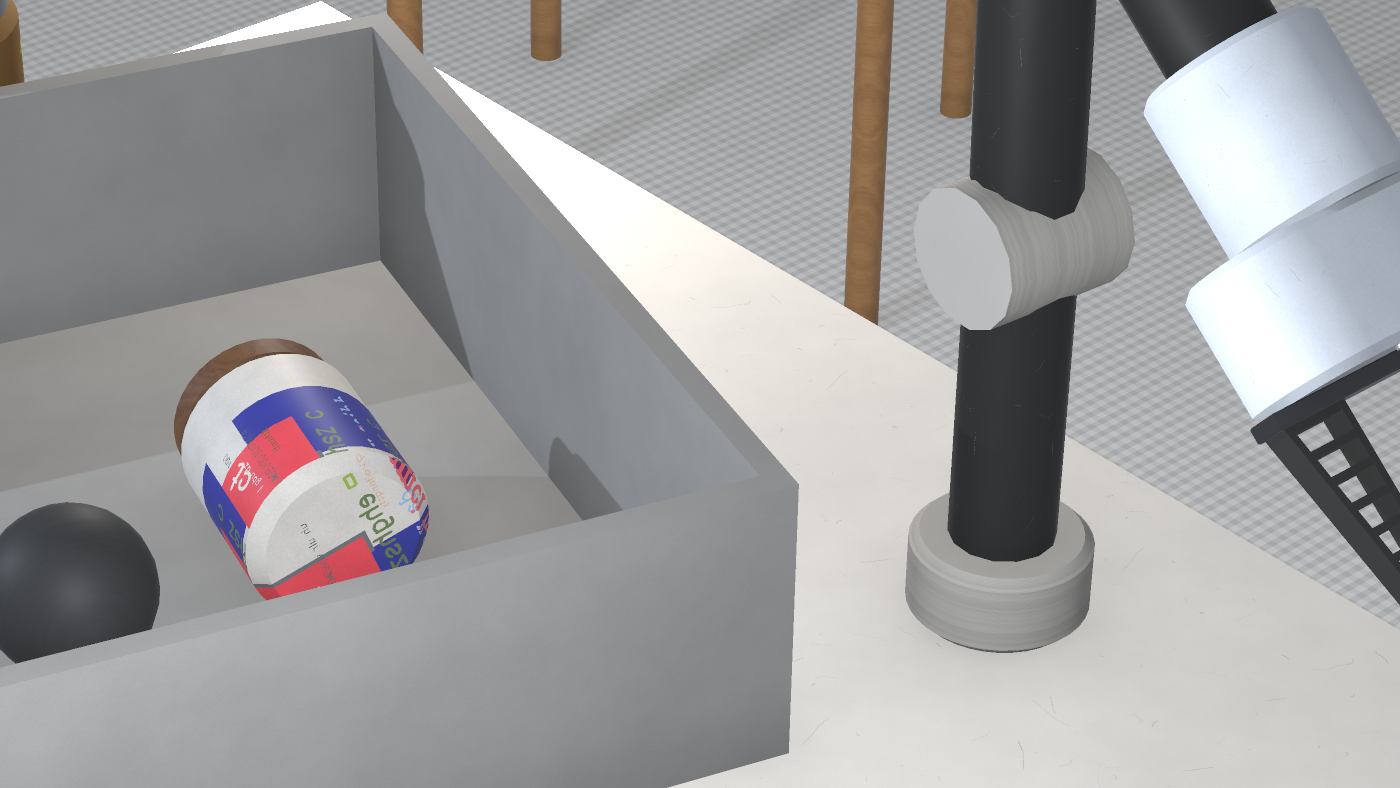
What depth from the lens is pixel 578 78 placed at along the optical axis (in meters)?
3.312

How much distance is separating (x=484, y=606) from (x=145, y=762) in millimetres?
126

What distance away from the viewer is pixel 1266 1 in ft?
3.948

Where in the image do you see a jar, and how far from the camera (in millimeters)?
(296, 469), 1381 millimeters

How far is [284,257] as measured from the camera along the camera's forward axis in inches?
64.08

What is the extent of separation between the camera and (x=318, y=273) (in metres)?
1.640

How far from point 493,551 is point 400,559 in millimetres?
164

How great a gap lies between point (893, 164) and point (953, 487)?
1797mm

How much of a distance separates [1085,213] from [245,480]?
333 millimetres

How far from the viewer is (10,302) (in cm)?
157.8

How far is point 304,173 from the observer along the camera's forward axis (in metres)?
1.610

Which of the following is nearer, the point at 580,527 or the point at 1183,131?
the point at 1183,131

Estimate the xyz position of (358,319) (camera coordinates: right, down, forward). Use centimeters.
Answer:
(-14.9, -3.3, 160.8)

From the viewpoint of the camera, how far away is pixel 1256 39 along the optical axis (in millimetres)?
1178

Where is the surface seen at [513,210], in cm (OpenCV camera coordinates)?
(-7.5, -7.3, 147.5)

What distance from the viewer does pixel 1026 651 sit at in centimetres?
141.7

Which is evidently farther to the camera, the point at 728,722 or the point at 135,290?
the point at 135,290

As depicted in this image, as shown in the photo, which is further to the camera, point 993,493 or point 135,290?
point 135,290
